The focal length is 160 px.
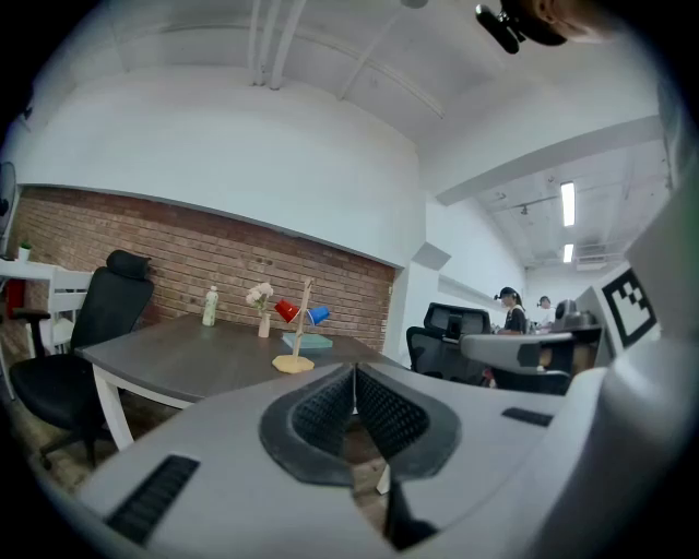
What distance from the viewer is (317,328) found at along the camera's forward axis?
1181 millimetres

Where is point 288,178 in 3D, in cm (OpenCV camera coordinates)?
(-43.6, -71.2, 101.2)

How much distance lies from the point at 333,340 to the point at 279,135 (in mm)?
1602

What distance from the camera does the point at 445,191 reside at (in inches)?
52.06

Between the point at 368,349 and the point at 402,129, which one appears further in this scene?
the point at 402,129

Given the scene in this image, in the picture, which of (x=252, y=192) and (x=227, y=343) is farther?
(x=252, y=192)

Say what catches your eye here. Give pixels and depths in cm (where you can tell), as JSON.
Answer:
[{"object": "blue cup", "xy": [317, 314], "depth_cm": 59.7}, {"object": "mug tree", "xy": [296, 333]}, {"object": "red cup", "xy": [287, 310], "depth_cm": 55.6}]

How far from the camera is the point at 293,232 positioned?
1.050m

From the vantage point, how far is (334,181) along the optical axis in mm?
1165

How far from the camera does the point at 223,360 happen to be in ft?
1.467

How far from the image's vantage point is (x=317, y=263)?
1215mm

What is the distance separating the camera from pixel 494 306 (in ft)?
8.428

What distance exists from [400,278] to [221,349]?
1.344 metres

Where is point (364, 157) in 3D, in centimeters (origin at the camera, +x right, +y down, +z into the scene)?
(12.2, -112.2, 131.0)

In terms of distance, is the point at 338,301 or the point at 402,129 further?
the point at 402,129

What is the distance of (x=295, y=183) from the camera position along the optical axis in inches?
40.67

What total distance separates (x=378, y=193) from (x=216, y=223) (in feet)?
4.234

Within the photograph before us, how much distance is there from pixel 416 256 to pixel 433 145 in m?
1.459
